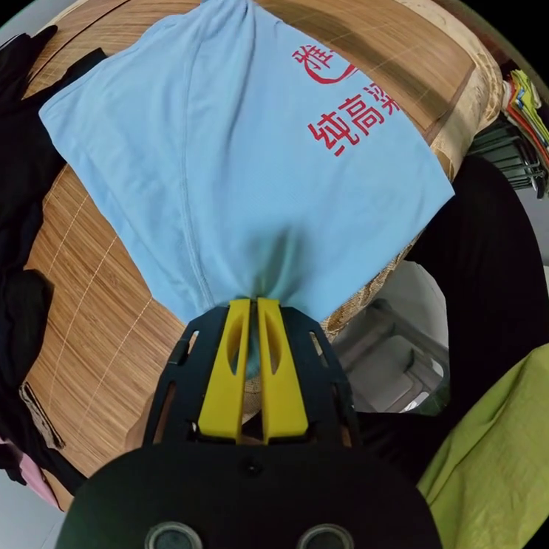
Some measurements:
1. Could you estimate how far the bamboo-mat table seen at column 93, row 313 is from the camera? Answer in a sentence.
I'd say 17.1 centimetres.
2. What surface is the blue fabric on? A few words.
A table with a bamboo-mat top
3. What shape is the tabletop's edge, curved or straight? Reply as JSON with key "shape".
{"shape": "curved"}
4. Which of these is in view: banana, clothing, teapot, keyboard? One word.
Clothing
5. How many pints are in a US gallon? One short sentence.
There are 8 pints in a US gallon.
